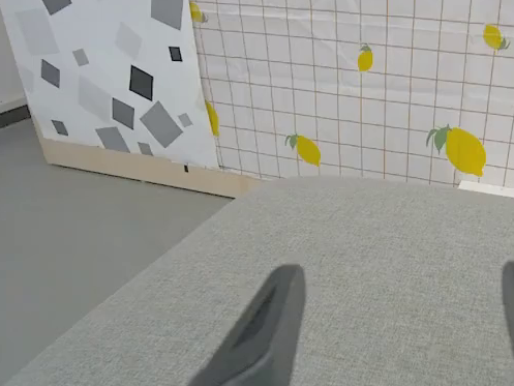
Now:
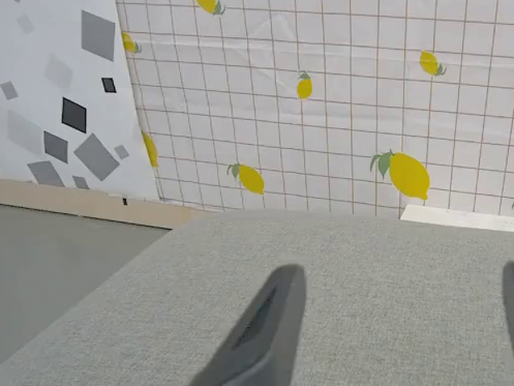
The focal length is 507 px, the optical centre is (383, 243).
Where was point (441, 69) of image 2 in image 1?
[504, 43]
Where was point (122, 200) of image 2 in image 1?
[184, 167]
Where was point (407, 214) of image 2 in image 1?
[461, 191]
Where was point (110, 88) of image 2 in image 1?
[176, 57]
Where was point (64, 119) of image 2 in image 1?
[132, 86]
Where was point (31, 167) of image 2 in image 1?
[99, 132]
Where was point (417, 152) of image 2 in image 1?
[475, 128]
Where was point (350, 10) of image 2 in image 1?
out of view
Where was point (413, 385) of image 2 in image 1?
[487, 344]
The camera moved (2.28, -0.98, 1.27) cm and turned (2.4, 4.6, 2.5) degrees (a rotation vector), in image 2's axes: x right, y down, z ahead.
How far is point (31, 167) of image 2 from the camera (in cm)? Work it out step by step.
Match in image 1: (99, 132)
Lens distortion: too large to triangulate
Depth ≈ 119.7 cm
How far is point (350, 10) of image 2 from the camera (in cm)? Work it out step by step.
Match in image 1: out of view, so can't triangulate
Depth ≈ 86.4 cm
